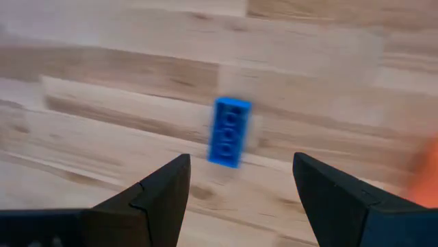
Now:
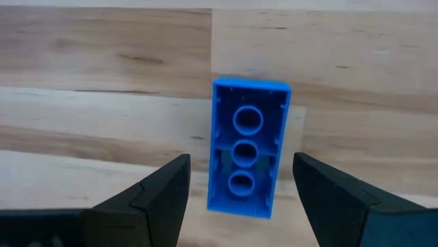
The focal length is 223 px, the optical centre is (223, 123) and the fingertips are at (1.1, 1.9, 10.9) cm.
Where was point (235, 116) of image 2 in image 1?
[224, 116]
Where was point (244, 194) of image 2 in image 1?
[227, 155]
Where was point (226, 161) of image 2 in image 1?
[218, 138]
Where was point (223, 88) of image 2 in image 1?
[221, 103]
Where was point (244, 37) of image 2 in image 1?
[235, 79]
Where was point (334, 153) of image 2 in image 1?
[275, 141]
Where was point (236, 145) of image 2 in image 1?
[222, 130]
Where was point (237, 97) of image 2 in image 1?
[226, 107]
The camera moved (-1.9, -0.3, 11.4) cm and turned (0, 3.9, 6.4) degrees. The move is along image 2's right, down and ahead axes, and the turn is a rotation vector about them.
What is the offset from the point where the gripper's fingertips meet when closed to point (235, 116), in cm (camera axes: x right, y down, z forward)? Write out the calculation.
Same point in image 1: (224, 116)
Lens distortion: small
With the camera's turn undone = (224, 116) rotated by (0, -3.9, -6.4) degrees = (208, 117)
Shift in x = 208 - 235 = -27 px
Pixels from centre = 208 - 223 = -15 px
Depth = (focal length * move right - pixels from centre * move ahead) / shift = (223 * (-1.9) - (-15) * 11.4) / (-27) = (-423.7 - (-171)) / (-27) = -252.7 / (-27) = 9.4 cm
Right of the camera = (x - centre x) * depth / focal length = (235 - 223) * 9.4 / 223 = 0.5 cm
Down from the camera = (y - centre y) * depth / focal length = (116 - 123) * 9.4 / 223 = -0.3 cm
From the fingertips = (right, down, depth) - fingertips = (0.5, -0.3, 9.4) - (1.1, 1.9, 10.9) = (-0.6, -2.2, -1.5) cm
Is that point where the fingertips would close? no
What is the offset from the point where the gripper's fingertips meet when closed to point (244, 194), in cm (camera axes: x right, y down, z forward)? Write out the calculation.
Same point in image 1: (227, 155)
Lens distortion: small
With the camera's turn undone = (227, 155) rotated by (0, -3.9, -6.4) degrees = (215, 155)
Shift in y = 155 - 194 = -39 px
Pixels from centre = 155 - 123 = 32 px
Depth = (focal length * move down - pixels from centre * move ahead) / shift = (223 * (-0.3) - 32 * 11.4) / (-39) = (-66.9 - 364.8) / (-39) = -431.7 / (-39) = 11.1 cm
Right of the camera = (x - centre x) * depth / focal length = (244 - 223) * 11.1 / 223 = 1.0 cm
Down from the camera = (y - centre y) * depth / focal length = (194 - 123) * 11.1 / 223 = 3.5 cm
From the fingertips = (right, down, depth) - fingertips = (1.0, 3.5, 11.1) - (1.1, 1.9, 10.9) = (-0.1, 1.6, 0.2) cm
Is that point where the fingertips would close? maybe
